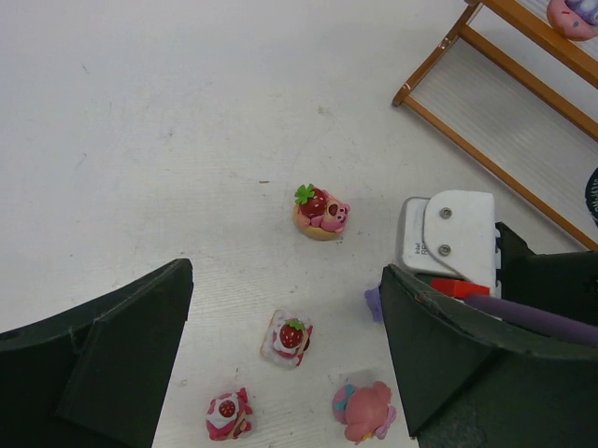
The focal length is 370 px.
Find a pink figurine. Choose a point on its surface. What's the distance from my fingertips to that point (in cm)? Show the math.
Where the fingertips would meet: pixel (284, 270), depth ~ 14.9 cm
Pink figurine: pixel (320, 215), depth ~ 39.4 cm
Forward = object depth - fingertip depth = 39.4 - 14.9 = 24.5 cm
Right of the fingertips ~ 3.1 cm
Down from the fingertips ~ -3.1 cm
Straight-line distance = sqrt(forward**2 + right**2 + down**2) = sqrt(24.5**2 + 3.1**2 + (-3.1)**2) = 24.9 cm
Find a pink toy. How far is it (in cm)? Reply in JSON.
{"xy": [362, 408], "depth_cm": 33.0}
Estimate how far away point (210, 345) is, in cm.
37.2
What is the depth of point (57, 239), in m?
0.377
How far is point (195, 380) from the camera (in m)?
0.360
